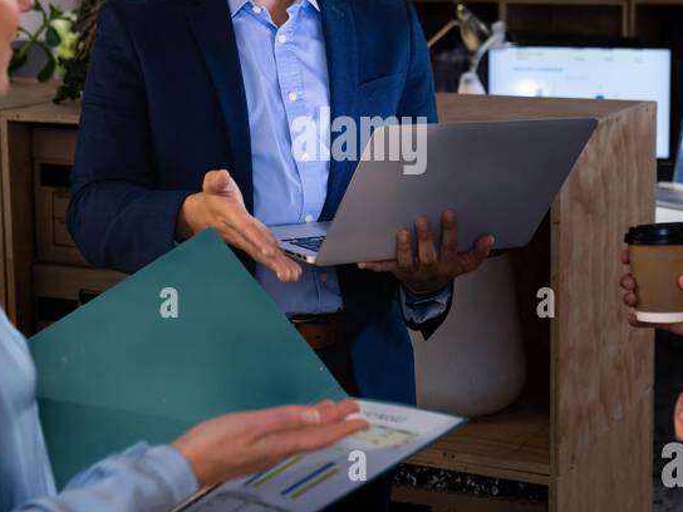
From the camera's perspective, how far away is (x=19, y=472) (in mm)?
1189

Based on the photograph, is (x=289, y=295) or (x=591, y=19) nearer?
(x=289, y=295)

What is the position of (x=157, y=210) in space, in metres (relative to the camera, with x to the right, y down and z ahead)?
(-0.26, -0.06, 2.03)

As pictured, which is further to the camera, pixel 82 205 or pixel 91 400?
pixel 82 205

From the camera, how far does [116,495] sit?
117cm

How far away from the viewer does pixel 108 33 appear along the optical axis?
2175 mm

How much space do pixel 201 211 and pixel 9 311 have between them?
0.98 m

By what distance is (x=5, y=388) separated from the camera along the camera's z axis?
1.17 metres

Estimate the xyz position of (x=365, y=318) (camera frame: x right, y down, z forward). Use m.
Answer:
(0.04, 0.09, 2.16)

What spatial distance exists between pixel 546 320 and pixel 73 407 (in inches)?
66.8

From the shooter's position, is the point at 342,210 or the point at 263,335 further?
the point at 342,210

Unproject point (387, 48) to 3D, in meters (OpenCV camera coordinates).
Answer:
(0.07, -0.33, 2.26)

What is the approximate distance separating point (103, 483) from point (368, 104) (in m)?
1.15

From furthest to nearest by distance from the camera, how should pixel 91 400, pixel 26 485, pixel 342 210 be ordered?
pixel 342 210
pixel 91 400
pixel 26 485

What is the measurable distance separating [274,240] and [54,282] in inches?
41.8

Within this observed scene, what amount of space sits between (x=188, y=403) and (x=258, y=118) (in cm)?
86

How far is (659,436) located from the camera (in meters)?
4.82

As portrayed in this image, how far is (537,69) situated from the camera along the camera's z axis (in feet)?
15.6

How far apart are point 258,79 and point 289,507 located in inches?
38.9

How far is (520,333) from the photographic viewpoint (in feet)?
9.12

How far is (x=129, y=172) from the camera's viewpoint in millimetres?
2179

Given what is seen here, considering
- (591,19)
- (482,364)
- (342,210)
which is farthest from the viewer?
(591,19)

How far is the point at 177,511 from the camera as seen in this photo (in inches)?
55.1
